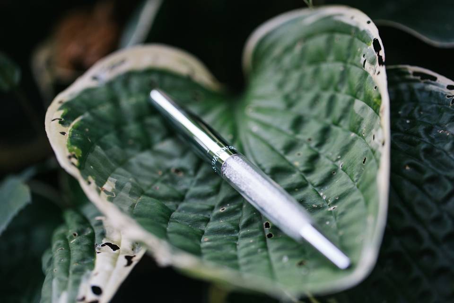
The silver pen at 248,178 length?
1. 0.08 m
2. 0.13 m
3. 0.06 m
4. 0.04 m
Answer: 2
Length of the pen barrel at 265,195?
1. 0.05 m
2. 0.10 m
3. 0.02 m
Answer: 1
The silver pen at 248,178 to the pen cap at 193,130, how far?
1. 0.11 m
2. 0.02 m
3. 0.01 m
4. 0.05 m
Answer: 4
